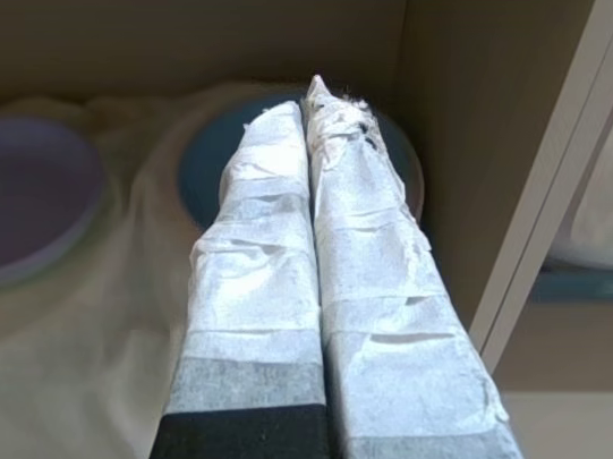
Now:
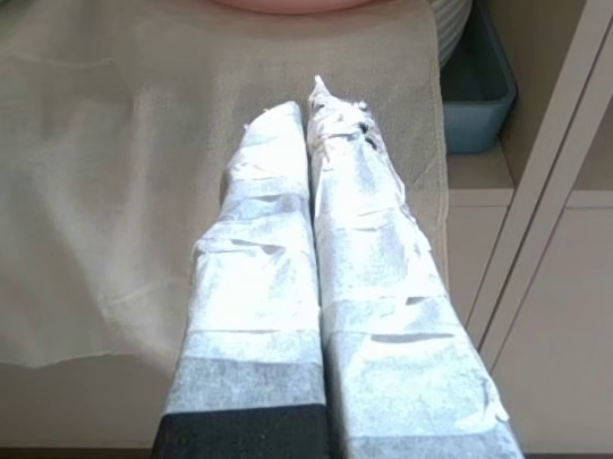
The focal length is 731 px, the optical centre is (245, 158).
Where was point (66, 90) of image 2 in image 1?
[120, 323]
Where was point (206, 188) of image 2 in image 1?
hidden
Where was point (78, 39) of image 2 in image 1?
[127, 279]
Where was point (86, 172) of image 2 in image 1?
[135, 385]
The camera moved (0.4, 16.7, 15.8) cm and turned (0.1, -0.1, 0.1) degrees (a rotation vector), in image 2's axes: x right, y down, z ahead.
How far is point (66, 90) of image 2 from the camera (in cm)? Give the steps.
Match in image 1: (120, 323)
Lens distortion: small
Without the rotation = (120, 323) rotated by (-0.1, 0.1, -0.1) degrees = (122, 325)
Disparity in y = 325 − 90 = 235 px
Pixels from centre = 325 − 158 = 167 px
Depth = (focal length × move down − pixels from centre × move ahead) / disparity = (731 × 16.7 − 167 × 15.8) / 235 = (12207.7 − 2638.6) / 235 = 9569.1 / 235 = 40.7 cm
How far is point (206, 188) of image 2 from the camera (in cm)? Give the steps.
Match in image 1: hidden, so can't triangulate
Estimated depth ≈ 40.2 cm
